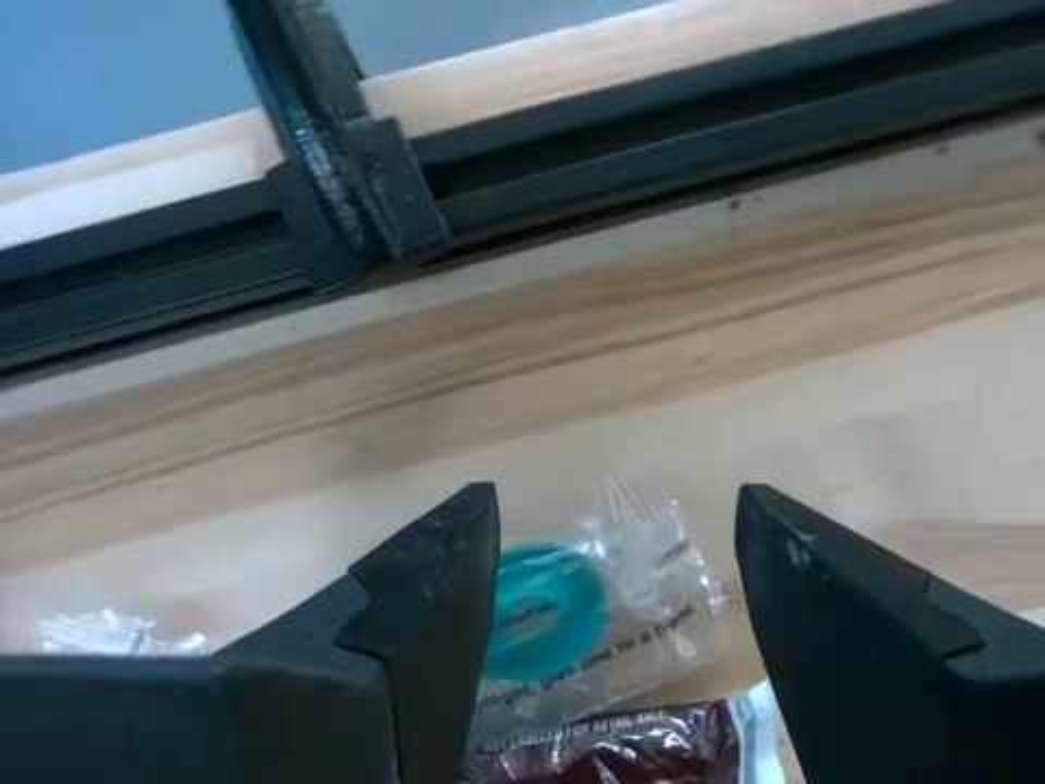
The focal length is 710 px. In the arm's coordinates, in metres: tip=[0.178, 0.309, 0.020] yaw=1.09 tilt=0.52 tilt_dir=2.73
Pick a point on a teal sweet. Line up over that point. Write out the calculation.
Teal sweet: pixel (558, 610)
Going straight down, the gripper lands at: (620, 521)
Gap right in the picture ≈ -0.012 m
Gap up in the picture ≈ -0.016 m
Picture right, in the arm's axes = (cos(yaw), sin(yaw)) = (cos(1.09), sin(1.09)) = (0.462, 0.887)
Picture up, in the arm's axes = (-sin(yaw), cos(yaw)) = (-0.887, 0.462)
Move = gap right × picture right + gap up × picture up = -0.012 × (0.462, 0.887) + (-0.016) × (-0.887, 0.462) = (0.009, -0.018) m
Goal = tip + move = (0.178, 0.309) + (0.009, -0.018) = (0.187, 0.291) m
Length of the move = √(0.009² + (-0.018)²) = 0.02012 m
Lined up to begin with (within 0.02 m)? 0.02012 ≥ 0.02, so no
